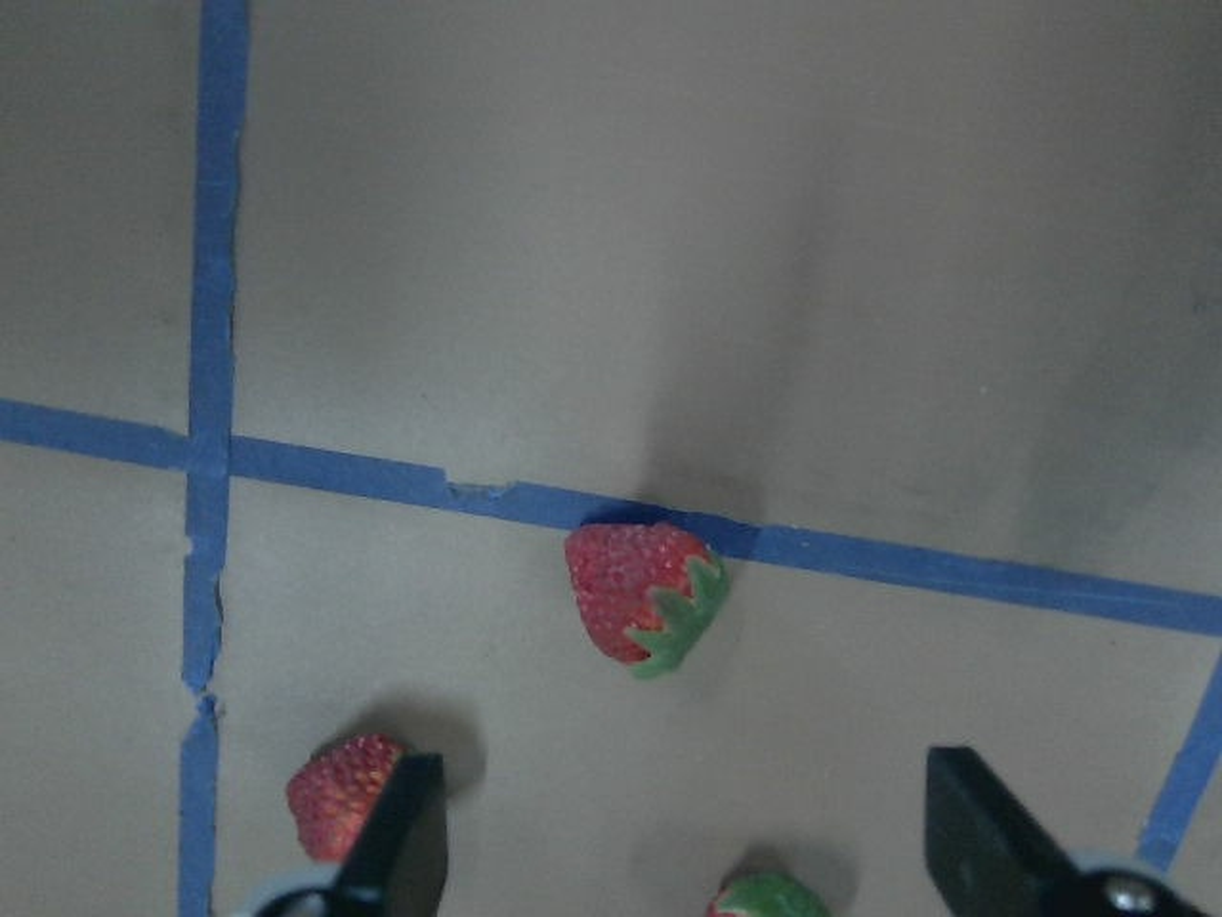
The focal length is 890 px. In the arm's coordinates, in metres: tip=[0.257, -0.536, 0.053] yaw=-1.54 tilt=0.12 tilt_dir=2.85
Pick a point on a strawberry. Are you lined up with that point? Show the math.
Strawberry: pixel (652, 583)
Going straight down, the gripper lands at: (675, 656)
Error right in the image ≈ -0.004 m
Error up in the image ≈ 0.029 m
Image right, in the arm's axes = (cos(yaw), sin(yaw)) = (cos(-1.54), sin(-1.54)) = (0.031, -1.000)
Image up, in the arm's axes = (-sin(yaw), cos(yaw)) = (1.000, 0.031)
Move = error right × image right + error up × image up = -0.004 × (0.031, -1.000) + 0.029 × (1.000, 0.031) = (0.029, 0.005) m
Target = tip + move = (0.257, -0.536) + (0.029, 0.005) = (0.286, -0.531) m
Distance to move = √(0.029² + 0.005²) = 0.029 m
Lined up (within 0.02 m)? 0.029 ≥ 0.02, so no
